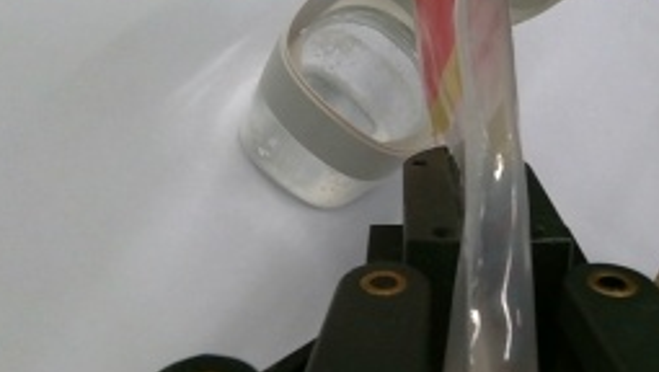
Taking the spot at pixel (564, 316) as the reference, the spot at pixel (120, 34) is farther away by 224 millimetres.
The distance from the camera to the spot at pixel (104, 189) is 276 millimetres.
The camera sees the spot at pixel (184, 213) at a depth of 283 millimetres.
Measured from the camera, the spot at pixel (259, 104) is 254 millimetres away.
